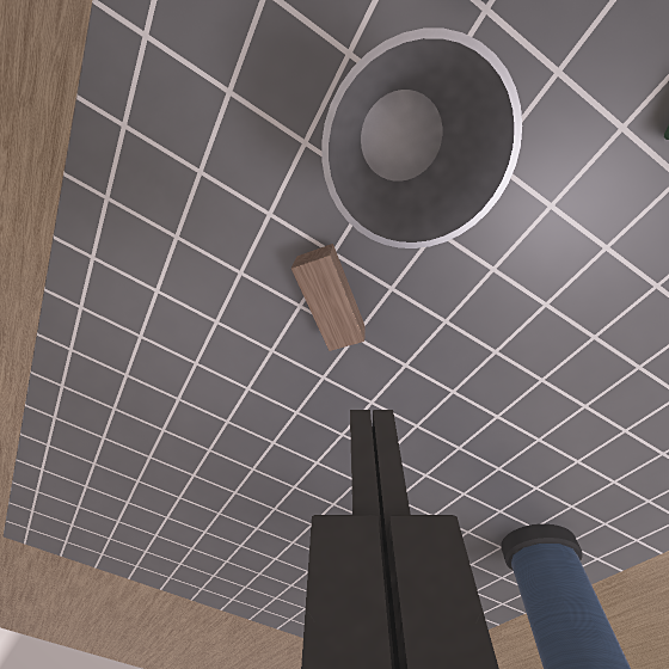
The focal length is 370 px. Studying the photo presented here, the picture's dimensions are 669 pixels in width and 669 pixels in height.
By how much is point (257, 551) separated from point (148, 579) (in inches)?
9.06

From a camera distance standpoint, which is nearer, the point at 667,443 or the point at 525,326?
the point at 525,326

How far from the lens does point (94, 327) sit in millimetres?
344

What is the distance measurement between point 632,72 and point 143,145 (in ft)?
1.027

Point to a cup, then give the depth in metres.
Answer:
(422, 137), 0.238 metres

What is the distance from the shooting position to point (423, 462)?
407 mm

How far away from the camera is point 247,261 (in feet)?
0.973

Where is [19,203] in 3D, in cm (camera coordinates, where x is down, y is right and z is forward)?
(-38.8, -93.3, 108.4)

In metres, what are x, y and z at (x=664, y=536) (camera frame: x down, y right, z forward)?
(0.245, 0.400, 0.443)

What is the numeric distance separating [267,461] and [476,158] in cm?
37.0

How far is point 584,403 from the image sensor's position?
346 millimetres

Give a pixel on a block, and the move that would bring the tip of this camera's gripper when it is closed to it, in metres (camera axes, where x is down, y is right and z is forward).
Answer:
[329, 296], offset (-0.060, -0.018, 0.141)

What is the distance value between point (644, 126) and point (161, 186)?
0.325 metres

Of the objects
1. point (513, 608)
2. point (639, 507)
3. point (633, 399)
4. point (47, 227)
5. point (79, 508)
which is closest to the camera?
point (633, 399)

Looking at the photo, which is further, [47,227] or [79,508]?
[47,227]

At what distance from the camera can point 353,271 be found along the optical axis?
294mm

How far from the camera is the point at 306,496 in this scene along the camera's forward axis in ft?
1.494

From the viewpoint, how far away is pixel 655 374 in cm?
32.3

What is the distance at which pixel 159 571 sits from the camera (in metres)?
0.590
